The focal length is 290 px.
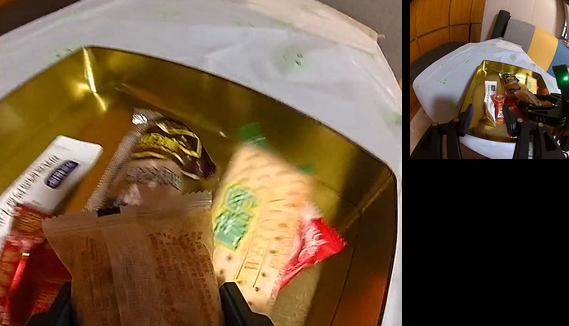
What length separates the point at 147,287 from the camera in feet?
0.296

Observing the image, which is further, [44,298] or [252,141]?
[252,141]

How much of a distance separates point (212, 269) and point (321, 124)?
0.129 m

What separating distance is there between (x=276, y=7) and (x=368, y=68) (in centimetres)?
24.2

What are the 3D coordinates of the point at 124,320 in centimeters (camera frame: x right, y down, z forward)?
(-2.5, 5.2, 8.2)

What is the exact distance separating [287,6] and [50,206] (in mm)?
593

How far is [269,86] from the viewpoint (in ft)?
0.951

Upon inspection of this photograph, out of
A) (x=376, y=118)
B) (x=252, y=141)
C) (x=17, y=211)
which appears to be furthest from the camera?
(x=376, y=118)

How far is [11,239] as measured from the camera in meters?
0.130

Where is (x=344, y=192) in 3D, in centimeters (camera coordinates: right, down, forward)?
(11.1, 1.8, 20.0)

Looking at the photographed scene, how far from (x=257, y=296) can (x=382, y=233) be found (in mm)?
93

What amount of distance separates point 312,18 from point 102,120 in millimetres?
498

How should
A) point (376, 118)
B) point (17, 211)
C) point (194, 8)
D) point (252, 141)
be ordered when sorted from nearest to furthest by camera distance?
point (17, 211) < point (252, 141) < point (376, 118) < point (194, 8)

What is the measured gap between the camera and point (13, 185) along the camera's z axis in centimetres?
16.5

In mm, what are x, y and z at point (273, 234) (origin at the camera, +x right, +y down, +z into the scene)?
(37, 35, 138)

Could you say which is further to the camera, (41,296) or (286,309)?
(286,309)

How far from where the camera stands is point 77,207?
17.3cm

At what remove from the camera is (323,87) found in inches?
11.92

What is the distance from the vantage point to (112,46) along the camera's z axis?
1.058 ft

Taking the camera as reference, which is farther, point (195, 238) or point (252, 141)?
point (252, 141)

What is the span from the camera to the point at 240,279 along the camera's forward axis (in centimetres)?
12.4

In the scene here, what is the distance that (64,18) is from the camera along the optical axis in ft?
1.277
